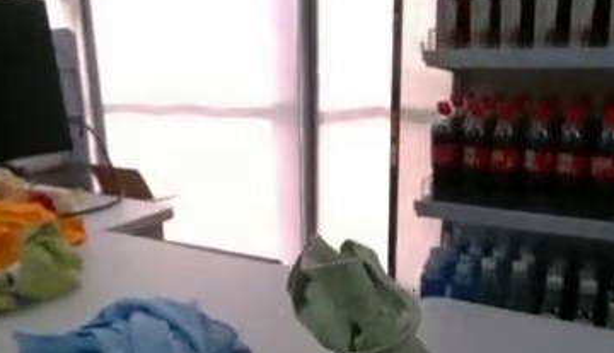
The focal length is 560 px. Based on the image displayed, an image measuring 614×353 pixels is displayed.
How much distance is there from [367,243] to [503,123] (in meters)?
1.044

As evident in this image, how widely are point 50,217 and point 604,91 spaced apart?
1.306m

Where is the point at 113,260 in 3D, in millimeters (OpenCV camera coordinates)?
(-279, 122, 815)

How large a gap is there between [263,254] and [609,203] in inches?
62.45

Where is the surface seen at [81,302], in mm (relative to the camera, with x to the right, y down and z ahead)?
(-273, 153, 679)

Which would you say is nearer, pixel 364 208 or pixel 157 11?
pixel 364 208

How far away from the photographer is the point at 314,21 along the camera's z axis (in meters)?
2.159

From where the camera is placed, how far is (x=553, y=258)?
1378 millimetres

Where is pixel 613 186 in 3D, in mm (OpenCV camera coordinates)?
(653, 22, 1169)

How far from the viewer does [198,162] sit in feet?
8.495

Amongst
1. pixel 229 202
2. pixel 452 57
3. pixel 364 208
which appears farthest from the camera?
pixel 229 202

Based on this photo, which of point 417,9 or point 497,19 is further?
point 417,9

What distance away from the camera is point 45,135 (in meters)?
1.260

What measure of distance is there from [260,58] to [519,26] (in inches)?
49.81

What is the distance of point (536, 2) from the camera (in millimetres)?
1214

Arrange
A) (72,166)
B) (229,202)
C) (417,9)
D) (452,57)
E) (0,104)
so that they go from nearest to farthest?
(0,104)
(452,57)
(417,9)
(229,202)
(72,166)

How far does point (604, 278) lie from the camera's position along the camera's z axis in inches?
49.80

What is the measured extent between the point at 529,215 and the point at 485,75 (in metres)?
0.511

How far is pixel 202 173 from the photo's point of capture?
2.588m

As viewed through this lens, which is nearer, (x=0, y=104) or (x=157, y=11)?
(x=0, y=104)

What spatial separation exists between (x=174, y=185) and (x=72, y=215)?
1641 mm

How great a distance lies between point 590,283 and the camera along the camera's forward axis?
1.218 meters

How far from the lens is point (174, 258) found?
2.663ft
